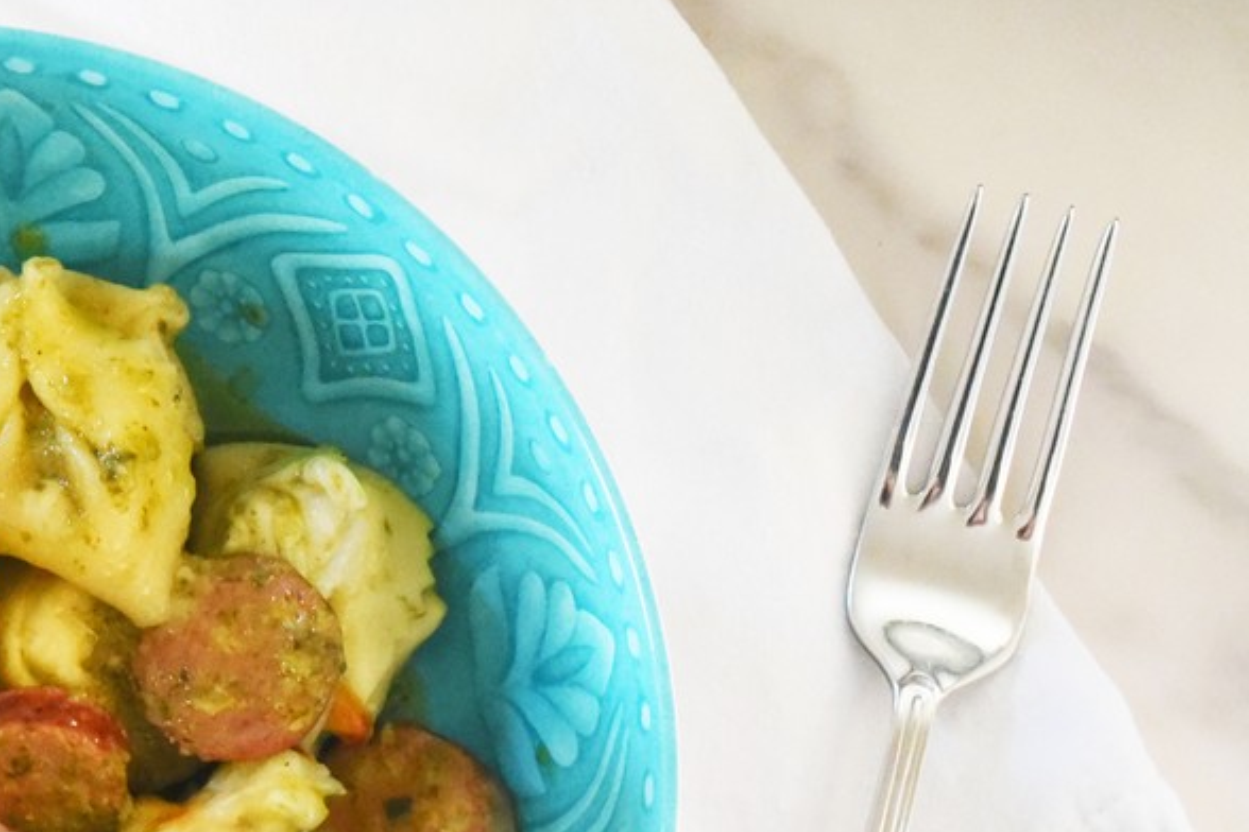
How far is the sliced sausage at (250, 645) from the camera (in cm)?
72.1
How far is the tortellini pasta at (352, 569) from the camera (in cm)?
73.7
